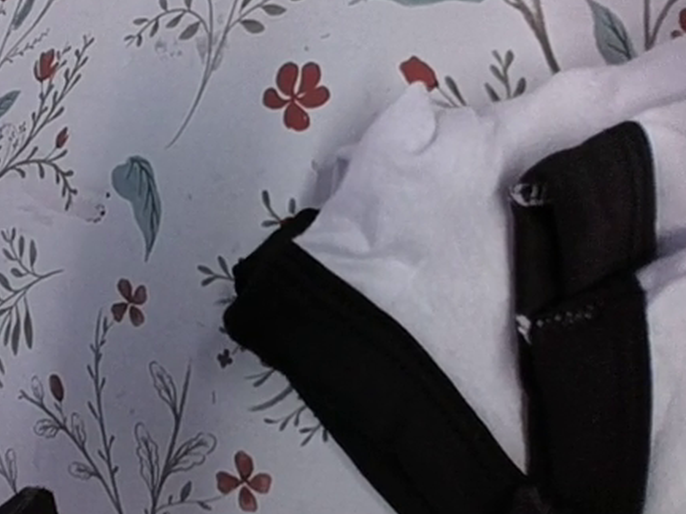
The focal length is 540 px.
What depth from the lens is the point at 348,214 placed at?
0.340 feet

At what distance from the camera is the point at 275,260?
111 millimetres

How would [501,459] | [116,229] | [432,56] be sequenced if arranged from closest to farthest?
[501,459] → [432,56] → [116,229]

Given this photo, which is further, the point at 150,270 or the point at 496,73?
the point at 150,270

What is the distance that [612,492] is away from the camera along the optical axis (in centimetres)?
7.7

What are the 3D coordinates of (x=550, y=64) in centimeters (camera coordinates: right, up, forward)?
(4.5, 4.1, 10.6)

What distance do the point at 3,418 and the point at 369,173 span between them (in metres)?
0.140

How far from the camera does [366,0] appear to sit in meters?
0.120

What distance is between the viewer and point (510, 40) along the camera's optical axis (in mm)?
109

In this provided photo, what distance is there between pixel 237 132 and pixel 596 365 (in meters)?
0.094

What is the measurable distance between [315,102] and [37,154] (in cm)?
9.3

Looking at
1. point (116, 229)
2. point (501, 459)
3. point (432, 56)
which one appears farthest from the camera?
point (116, 229)

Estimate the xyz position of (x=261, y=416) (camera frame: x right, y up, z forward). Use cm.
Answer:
(-1.8, -3.7, 12.0)

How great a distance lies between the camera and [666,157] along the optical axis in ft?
0.268

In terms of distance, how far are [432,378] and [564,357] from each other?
1.02 inches

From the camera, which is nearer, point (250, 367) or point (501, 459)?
point (501, 459)

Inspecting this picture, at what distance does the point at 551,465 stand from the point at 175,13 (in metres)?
0.143

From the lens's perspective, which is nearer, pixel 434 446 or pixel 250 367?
pixel 434 446

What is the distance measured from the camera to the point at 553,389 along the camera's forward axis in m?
0.085

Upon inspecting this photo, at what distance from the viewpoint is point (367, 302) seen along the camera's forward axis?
0.341ft

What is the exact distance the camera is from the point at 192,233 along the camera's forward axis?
5.06 inches

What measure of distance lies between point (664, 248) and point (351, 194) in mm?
58

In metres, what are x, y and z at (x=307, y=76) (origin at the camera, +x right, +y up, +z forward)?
(-0.008, 0.042, 0.123)
